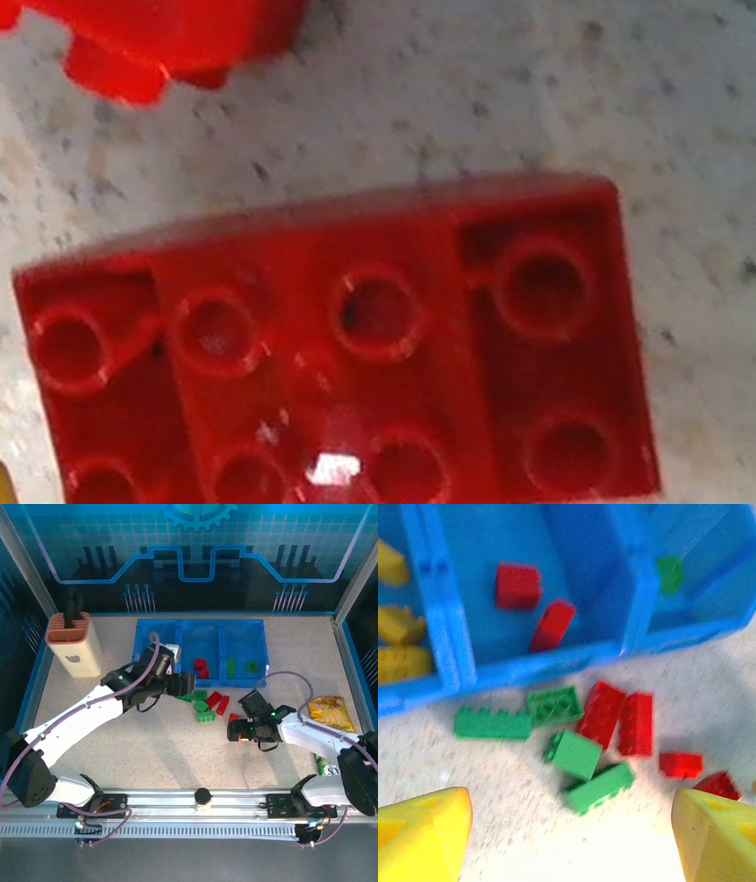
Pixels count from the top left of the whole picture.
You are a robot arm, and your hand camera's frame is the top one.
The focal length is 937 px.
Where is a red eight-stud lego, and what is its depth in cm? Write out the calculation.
Pixel: (337, 354)
Opposite edges: (45, 409), (636, 329)
Apparent span = sqrt((636 - 45)**2 + (409 - 329)**2) = 596 px
True span ~ 6.1 cm
Distance from the camera = focal length * true span / apparent span = 937 * 6.1 / 596 = 9.6 cm
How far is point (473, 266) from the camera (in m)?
0.090
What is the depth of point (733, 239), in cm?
10.4
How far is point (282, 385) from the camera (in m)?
0.092
